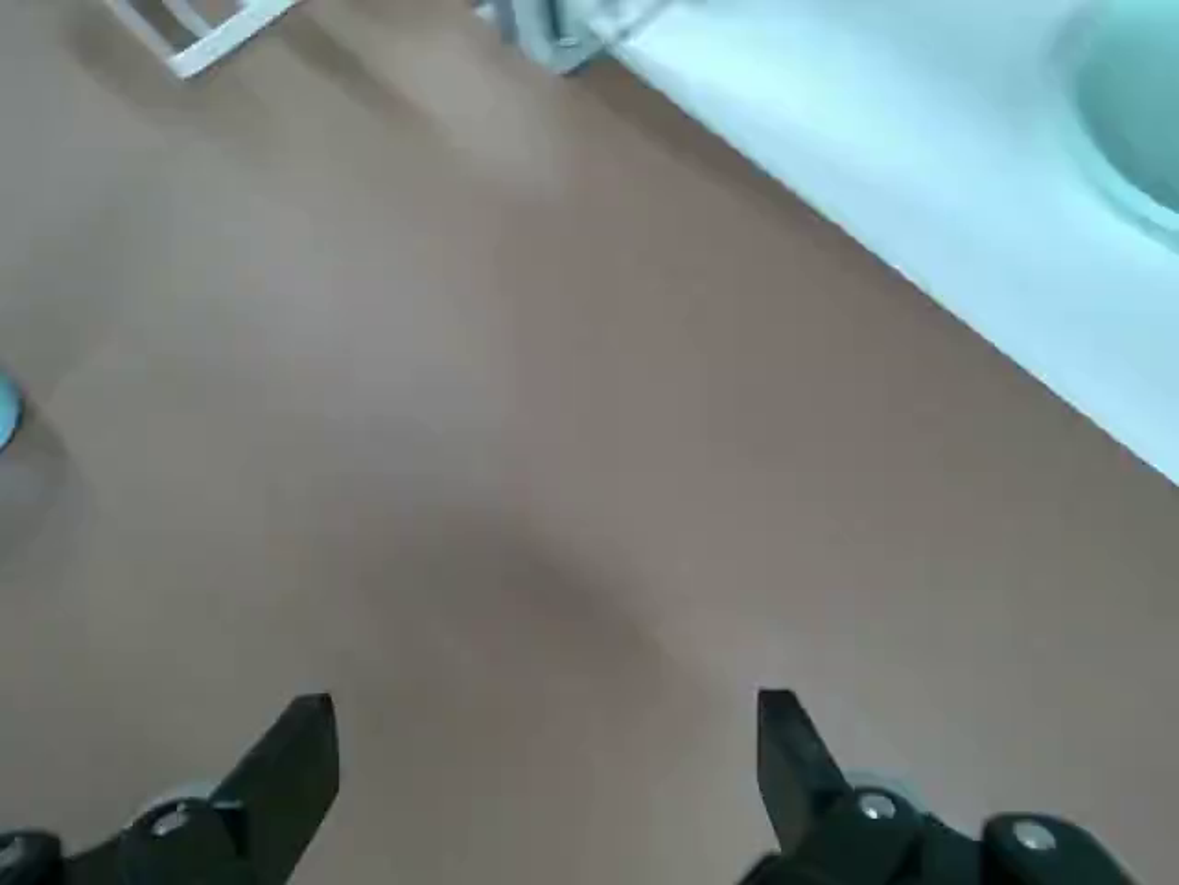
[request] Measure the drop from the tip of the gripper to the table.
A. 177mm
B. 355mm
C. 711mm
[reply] A.
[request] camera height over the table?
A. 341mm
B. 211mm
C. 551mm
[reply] A.
